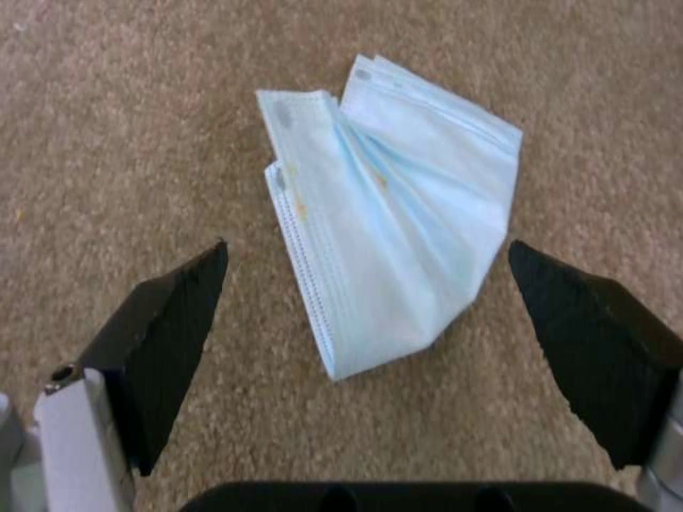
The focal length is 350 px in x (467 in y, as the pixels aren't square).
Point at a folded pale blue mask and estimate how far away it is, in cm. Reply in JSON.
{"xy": [395, 213], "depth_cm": 14.3}
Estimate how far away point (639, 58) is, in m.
0.19
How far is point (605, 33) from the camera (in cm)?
19.8
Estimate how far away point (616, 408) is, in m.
0.08
